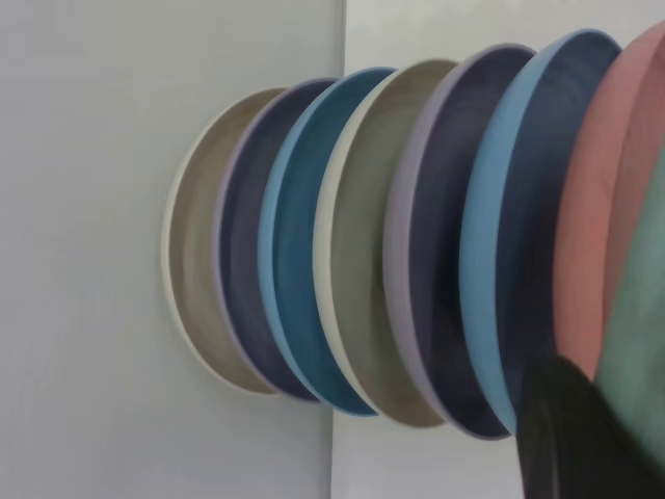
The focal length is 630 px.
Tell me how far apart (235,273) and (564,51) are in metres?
0.188

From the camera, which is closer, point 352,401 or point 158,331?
point 352,401

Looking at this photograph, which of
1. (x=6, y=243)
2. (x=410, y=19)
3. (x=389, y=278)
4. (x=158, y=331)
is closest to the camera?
(x=389, y=278)

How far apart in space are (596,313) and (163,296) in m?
0.261

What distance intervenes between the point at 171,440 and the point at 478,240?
254mm

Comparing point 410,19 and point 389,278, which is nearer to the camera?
point 389,278

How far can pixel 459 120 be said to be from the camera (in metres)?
0.304

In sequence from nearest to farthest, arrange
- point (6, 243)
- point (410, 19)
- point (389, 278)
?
point (389, 278) → point (6, 243) → point (410, 19)

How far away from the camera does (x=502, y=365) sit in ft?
0.783

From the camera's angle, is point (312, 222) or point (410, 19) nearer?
point (312, 222)

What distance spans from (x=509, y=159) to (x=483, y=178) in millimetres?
11

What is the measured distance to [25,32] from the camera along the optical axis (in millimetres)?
321

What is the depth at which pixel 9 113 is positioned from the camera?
0.316m

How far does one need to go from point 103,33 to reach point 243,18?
0.110m

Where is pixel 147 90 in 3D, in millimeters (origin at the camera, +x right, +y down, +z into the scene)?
(-112, -97, 373)

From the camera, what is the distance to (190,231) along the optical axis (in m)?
0.351

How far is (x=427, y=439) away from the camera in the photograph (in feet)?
1.497

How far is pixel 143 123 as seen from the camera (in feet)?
1.220

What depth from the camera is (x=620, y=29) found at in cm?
39.3

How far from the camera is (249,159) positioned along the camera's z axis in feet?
1.098

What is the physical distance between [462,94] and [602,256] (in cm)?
12.8

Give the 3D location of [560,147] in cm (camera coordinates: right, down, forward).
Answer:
(10.4, -5.2, 30.2)

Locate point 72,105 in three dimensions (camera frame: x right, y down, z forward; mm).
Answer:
(-141, -80, 340)
